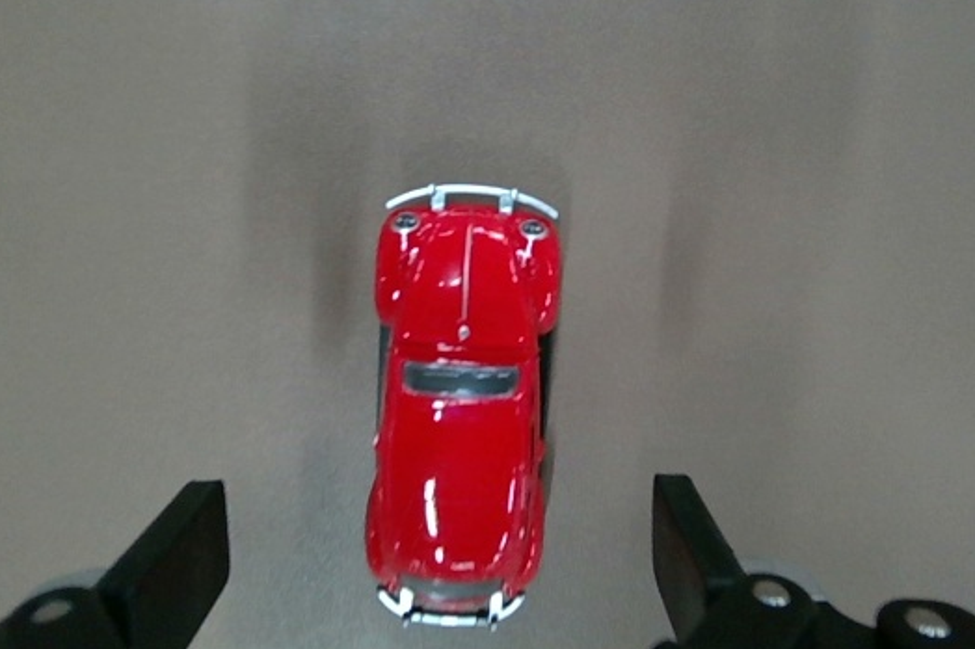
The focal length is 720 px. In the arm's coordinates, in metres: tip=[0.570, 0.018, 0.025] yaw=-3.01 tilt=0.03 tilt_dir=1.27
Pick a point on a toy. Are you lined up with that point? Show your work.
Toy: at (460, 428)
Going straight down, the gripper lands at: (444, 492)
Offset right in the image ≈ 0.004 m
Offset up in the image ≈ 0.019 m
Image right, in the arm's axes = (cos(yaw), sin(yaw)) = (cos(-3.01), sin(-3.01)) = (-0.991, -0.131)
Image up, in the arm's axes = (-sin(yaw), cos(yaw)) = (0.131, -0.991)
Move = offset right × image right + offset up × image up = 0.004 × (-0.991, -0.131) + 0.019 × (0.131, -0.991) = (-0.001, -0.019) m
New position = tip + move = (0.570, 0.018) + (-0.001, -0.019) = (0.569, -0.001) m
Length of the move = √((-0.001)² + (-0.019)²) = 0.019 m
Lined up (within 0.02 m)? 0.019 < 0.02, so yes
